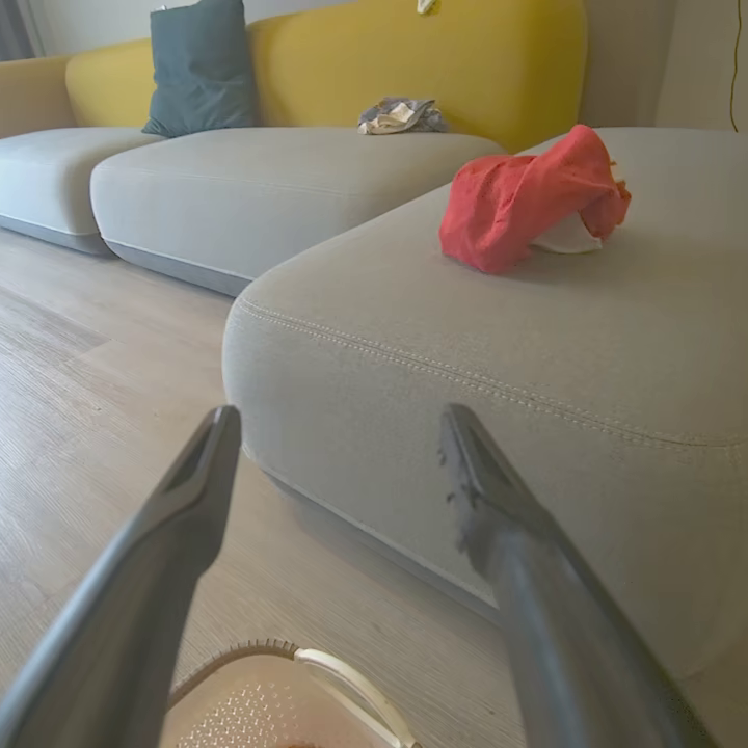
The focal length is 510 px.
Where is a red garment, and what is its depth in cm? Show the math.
Pixel: (517, 193)
Edge pixels: (439, 232), (612, 174)
Span in pixels = √((612 − 439)² + (232 − 174)²) = 182 px
Physical span ≈ 16.0 cm
Depth = focal length × physical span / span in pixels = 510 × 16.0 / 182 = 44.8 cm
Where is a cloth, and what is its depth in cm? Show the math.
Pixel: (402, 115)
Edge pixels: (360, 116), (440, 113)
Span in pixels = √((440 − 360)² + (116 − 113)²) = 80 px
Physical span ≈ 18.7 cm
Depth = focal length × physical span / span in pixels = 510 × 18.7 / 80 = 119.2 cm
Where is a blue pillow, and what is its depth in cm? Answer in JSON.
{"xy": [204, 100], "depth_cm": 160.4}
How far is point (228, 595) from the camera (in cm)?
63.5
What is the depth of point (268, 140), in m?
1.325
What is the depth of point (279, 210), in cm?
103.4
